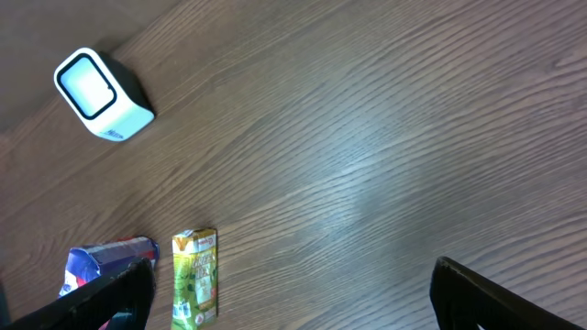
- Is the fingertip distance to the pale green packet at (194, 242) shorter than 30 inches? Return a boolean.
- true
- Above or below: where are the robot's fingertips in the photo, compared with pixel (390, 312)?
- above
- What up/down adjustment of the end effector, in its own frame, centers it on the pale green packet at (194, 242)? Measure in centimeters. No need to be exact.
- 20 centimeters down
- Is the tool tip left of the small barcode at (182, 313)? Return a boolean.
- false
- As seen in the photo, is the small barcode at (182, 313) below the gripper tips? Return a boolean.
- true
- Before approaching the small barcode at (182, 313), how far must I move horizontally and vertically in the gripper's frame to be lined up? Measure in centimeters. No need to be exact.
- 15 centimeters left and 27 centimeters down
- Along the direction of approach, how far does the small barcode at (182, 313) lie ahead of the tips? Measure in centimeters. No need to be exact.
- ~20 centimeters
